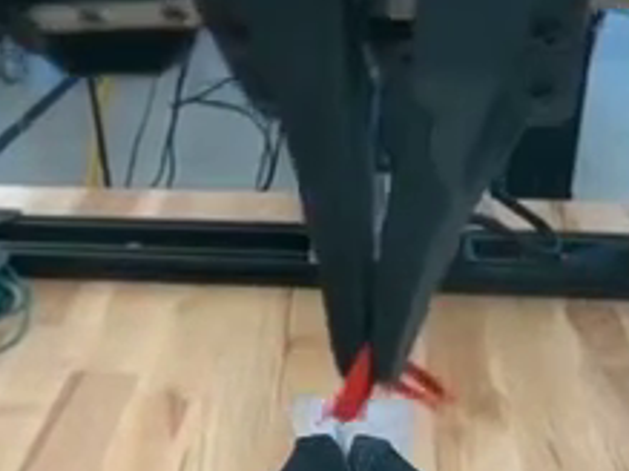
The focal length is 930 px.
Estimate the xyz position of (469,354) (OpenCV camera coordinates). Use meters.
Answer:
(0.097, 0.076, 0.591)

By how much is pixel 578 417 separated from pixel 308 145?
0.399 metres

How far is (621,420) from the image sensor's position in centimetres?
53.0

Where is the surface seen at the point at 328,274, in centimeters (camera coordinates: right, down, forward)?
(0.2, 0.8, 17.6)

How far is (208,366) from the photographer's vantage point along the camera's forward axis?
0.574 meters

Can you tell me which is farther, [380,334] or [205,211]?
[205,211]

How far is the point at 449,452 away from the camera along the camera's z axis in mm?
498

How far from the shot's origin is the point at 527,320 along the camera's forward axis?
2.084 ft

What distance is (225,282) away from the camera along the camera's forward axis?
676 mm

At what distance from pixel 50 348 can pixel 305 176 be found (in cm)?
45.1

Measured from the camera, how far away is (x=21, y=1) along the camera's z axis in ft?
0.669

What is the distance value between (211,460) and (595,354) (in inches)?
10.21

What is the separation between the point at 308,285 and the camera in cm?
67.2

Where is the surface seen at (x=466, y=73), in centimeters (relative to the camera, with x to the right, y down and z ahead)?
(2.7, -2.9, 17.5)

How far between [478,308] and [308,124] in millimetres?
485

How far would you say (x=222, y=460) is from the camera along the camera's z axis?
487 millimetres

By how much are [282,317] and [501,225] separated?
0.186 m

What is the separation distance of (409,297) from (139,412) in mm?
383

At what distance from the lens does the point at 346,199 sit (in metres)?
0.178
